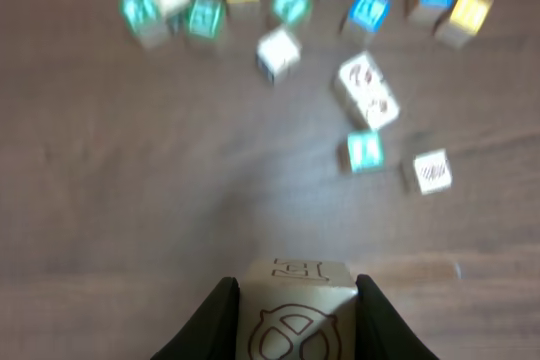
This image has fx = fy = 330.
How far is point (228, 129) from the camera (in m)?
0.313
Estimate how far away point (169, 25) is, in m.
0.302
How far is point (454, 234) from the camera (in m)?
0.320
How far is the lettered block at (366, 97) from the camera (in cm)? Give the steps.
Real span ≈ 6.7 cm
Opposite edges: (345, 62), (383, 125)
Span in the image = sqrt((383 - 345)^2 + (125 - 62)^2) = 74 px
Depth = focal length * real span / span in the image = 330 * 6.7 / 74 = 29.9 cm
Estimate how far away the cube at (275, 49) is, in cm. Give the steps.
Real span ≈ 4.1 cm
Opposite edges: (265, 35), (291, 72)
Span in the image = sqrt((291 - 265)^2 + (72 - 35)^2) = 45 px
Depth = focal length * real span / span in the image = 330 * 4.1 / 45 = 30.1 cm
